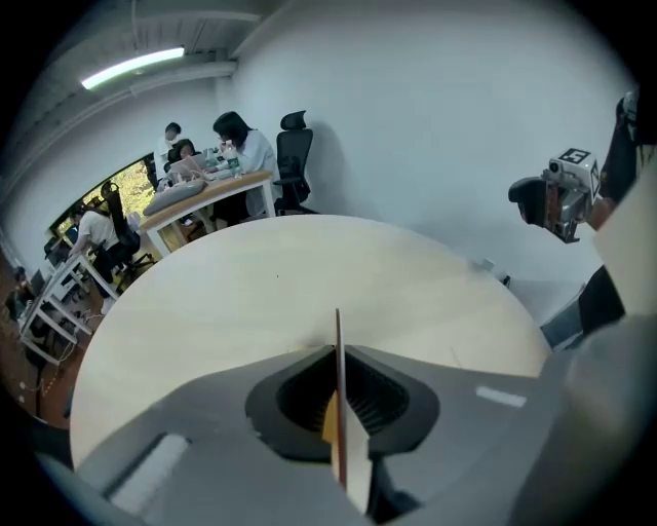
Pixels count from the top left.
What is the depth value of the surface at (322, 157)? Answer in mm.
1350 millimetres
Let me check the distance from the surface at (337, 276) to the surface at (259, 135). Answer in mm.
1230 millimetres
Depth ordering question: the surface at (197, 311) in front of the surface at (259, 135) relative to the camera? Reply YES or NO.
YES
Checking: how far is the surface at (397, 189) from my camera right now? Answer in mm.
1089 millimetres
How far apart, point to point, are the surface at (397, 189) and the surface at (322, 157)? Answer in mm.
821 millimetres
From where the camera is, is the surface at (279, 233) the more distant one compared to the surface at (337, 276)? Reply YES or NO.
YES
